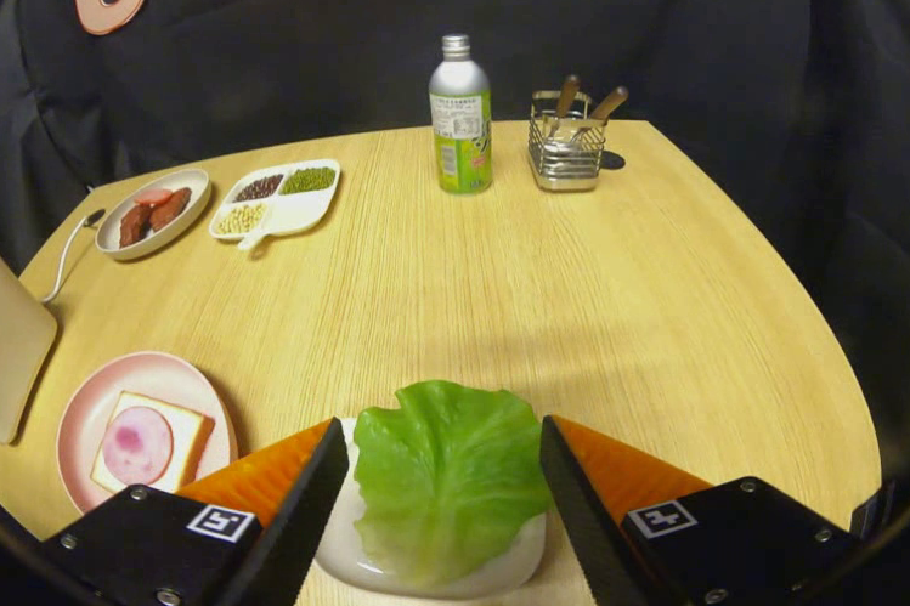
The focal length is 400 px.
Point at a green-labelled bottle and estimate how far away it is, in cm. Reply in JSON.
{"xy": [461, 118], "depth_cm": 36.8}
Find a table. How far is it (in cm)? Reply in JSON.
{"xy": [507, 295], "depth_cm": 31.8}
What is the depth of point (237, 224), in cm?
41.8
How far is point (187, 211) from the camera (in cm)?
43.5
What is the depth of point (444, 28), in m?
0.531
